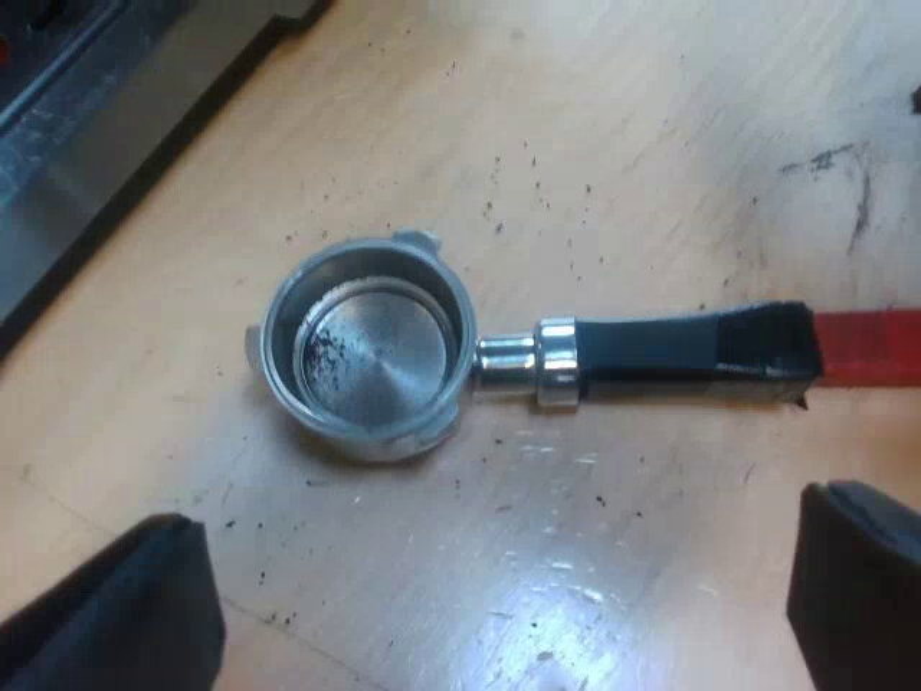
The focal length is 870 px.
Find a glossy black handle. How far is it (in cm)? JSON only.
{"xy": [756, 351], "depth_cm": 25.7}
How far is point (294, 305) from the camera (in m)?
0.25
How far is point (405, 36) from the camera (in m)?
0.33
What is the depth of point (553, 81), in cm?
32.5
